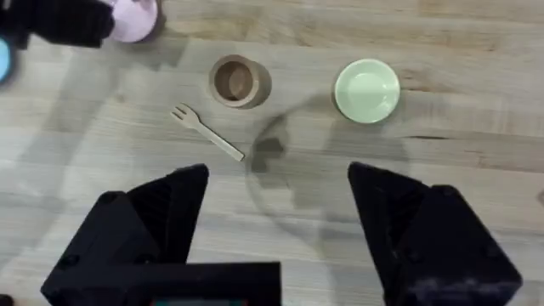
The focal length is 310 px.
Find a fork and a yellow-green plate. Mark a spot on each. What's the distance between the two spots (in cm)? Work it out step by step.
Fork: at (184, 114), depth ≈ 41.4 cm
Yellow-green plate: at (367, 87), depth ≈ 39.3 cm
Difference in the image plane ≈ 24.0 cm
Depth difference = 41.4 - 39.3 = 2.1 cm
Total distance = sqrt(difference in the image plane^2 + depth difference^2) = sqrt(24.0^2 + 2.1^2) = 24.1 cm
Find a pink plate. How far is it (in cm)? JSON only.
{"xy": [134, 12], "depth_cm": 37.7}
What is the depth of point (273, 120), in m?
0.409
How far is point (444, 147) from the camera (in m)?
0.400
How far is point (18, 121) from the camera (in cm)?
42.7
